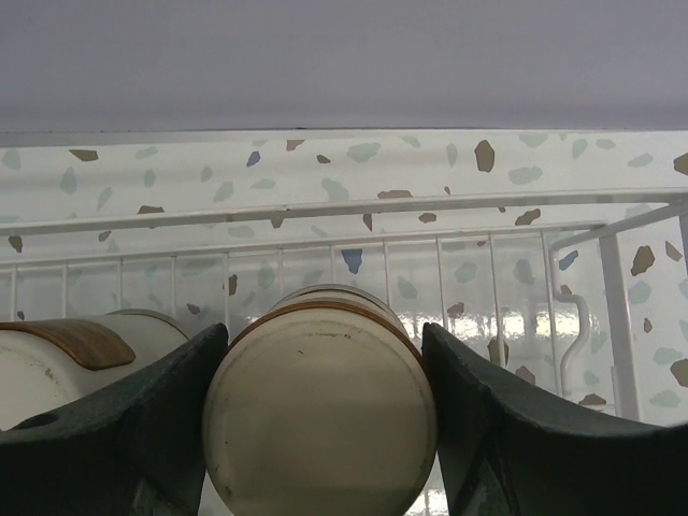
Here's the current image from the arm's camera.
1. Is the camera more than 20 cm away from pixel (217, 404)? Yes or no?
No
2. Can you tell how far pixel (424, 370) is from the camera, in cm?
12 cm
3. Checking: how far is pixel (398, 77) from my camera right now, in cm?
23 cm
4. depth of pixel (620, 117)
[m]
0.26 m
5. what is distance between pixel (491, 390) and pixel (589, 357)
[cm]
20 cm
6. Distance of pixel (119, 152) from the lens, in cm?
26 cm
